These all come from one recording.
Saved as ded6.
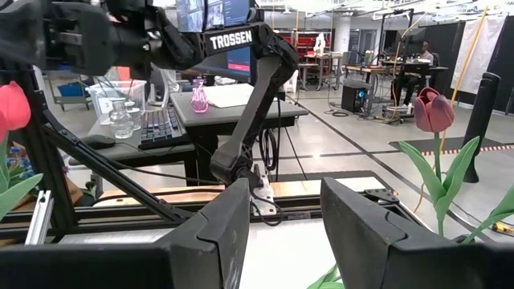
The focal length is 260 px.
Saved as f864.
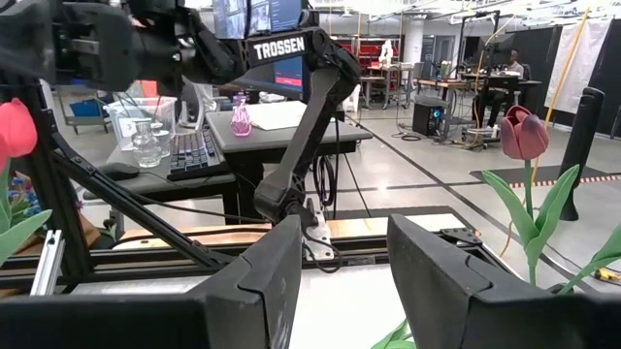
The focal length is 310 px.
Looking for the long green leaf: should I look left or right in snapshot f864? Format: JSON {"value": "right"}
